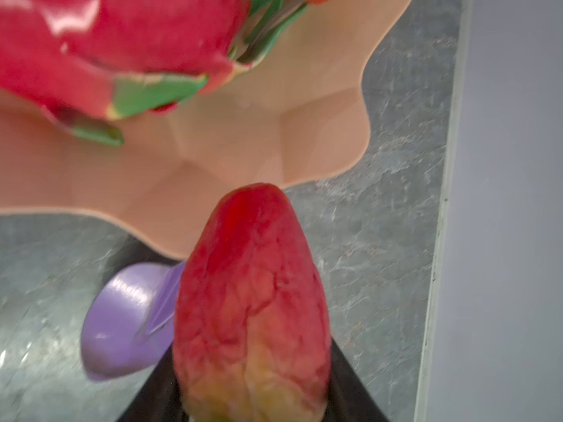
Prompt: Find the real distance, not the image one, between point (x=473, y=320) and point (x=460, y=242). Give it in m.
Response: 0.071 metres

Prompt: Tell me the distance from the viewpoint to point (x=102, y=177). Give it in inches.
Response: 4.7 inches

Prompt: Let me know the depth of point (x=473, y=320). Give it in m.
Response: 0.284 metres

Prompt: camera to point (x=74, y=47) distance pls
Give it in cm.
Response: 7.4 centimetres

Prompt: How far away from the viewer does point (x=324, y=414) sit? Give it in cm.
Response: 7.4 centimetres

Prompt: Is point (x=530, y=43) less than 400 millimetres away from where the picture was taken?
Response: yes

